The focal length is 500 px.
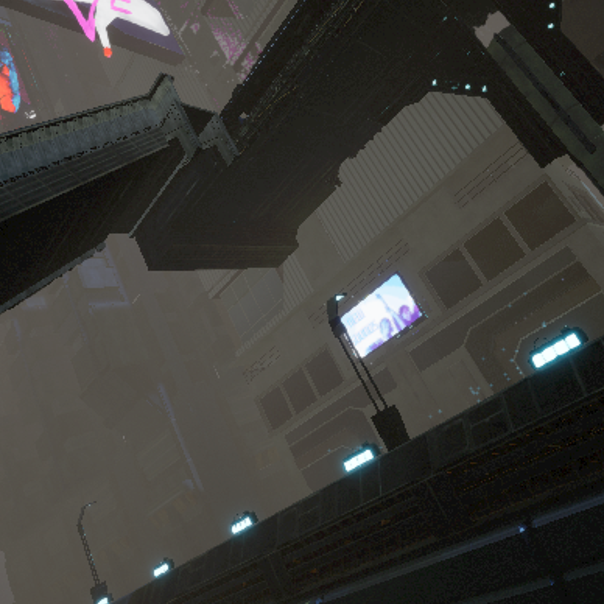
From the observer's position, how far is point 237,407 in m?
43.0

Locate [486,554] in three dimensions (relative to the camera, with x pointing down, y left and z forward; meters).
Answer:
(4.82, -3.56, 9.52)

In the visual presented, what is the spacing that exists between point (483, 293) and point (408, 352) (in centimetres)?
553

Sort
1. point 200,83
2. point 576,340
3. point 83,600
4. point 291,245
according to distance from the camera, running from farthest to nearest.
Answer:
point 83,600 > point 200,83 > point 291,245 > point 576,340

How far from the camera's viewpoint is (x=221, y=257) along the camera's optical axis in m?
18.1

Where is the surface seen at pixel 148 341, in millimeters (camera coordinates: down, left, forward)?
(3330, 13077, 44582)

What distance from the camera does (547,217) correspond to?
72.8ft

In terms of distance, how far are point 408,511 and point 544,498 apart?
3.26 metres

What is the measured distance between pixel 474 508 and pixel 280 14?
32700mm

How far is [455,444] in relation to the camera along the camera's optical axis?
10635 millimetres

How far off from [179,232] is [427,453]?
10.1 m

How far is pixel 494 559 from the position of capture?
942cm

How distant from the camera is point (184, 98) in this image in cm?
3892

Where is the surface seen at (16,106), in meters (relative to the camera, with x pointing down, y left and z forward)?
(-21.88, 31.53, 57.20)

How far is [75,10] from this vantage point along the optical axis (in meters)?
32.1

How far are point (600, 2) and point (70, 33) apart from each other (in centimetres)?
5785

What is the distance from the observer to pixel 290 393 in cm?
3394

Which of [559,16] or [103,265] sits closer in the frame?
[559,16]

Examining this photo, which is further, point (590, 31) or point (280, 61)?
point (590, 31)

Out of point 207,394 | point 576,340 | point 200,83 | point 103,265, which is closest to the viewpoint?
point 576,340

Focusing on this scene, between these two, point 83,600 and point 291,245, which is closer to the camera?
point 291,245

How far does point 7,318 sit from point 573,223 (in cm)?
5727

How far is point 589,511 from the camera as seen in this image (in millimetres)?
8226
